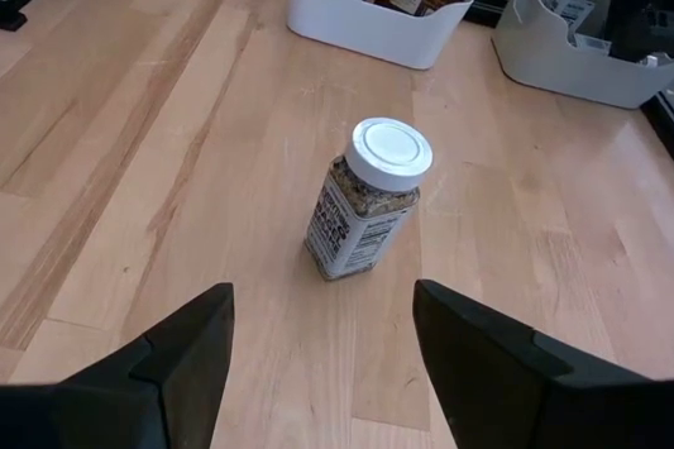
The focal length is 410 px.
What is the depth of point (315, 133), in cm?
37.5
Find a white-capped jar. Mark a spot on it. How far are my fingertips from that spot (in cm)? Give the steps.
Where the fingertips would meet: pixel (321, 299), depth ≈ 10.9 cm
White-capped jar: pixel (369, 194), depth ≈ 22.0 cm
Forward = object depth - fingertip depth = 22.0 - 10.9 = 11.1 cm
Right of the fingertips ≈ 3.7 cm
Down from the fingertips ≈ -3.7 cm
Straight-line distance = √(forward² + right² + down²) = √(11.1² + 3.7² + (-3.7)²) = 12.3 cm
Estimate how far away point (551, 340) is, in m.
0.07
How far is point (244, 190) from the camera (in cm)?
32.1
